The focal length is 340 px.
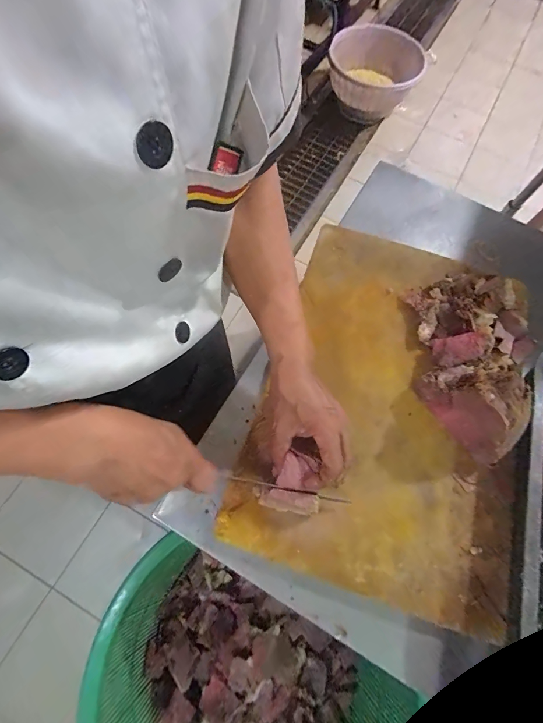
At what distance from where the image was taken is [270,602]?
1.981 feet

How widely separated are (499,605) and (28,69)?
1.778ft

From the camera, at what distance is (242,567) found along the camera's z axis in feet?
1.240

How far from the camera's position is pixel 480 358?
1.370 feet

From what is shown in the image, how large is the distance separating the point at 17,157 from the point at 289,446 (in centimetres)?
30.7

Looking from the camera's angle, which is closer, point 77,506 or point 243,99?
point 243,99

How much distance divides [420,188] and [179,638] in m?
0.886

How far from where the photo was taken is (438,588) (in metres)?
0.365

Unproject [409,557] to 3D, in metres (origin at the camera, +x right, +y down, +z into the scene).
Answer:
(0.152, 0.217, 0.371)

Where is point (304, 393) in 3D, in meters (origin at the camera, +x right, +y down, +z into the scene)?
(0.034, 0.032, 0.345)

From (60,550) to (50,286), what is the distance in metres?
1.253

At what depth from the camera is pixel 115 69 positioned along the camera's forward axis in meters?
0.132

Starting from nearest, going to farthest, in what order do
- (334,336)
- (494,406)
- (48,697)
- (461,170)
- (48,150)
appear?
(48,150), (494,406), (334,336), (48,697), (461,170)

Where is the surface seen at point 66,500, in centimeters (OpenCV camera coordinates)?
(-69.8, 47.5, 114.7)

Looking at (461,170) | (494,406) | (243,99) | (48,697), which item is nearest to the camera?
(243,99)

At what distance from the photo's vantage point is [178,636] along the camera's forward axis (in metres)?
0.582

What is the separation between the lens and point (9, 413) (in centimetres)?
24.4

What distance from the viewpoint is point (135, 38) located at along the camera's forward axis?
13.2 centimetres

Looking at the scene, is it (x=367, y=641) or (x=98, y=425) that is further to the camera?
(x=367, y=641)

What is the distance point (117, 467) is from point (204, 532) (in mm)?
173

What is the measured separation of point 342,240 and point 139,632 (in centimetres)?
72.1

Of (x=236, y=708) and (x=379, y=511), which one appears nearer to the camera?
(x=379, y=511)

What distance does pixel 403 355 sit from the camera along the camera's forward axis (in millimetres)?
460
